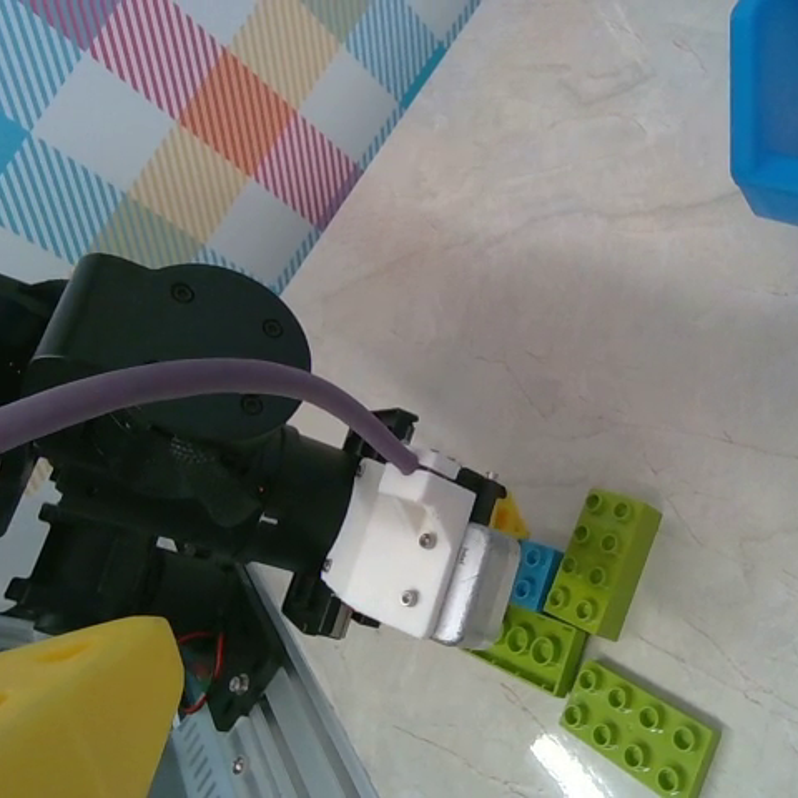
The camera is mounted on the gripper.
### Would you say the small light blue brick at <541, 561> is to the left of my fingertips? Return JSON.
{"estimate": false}

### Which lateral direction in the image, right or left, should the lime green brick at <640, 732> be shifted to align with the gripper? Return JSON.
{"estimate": "left"}

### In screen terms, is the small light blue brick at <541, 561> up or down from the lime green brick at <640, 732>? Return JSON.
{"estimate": "up"}

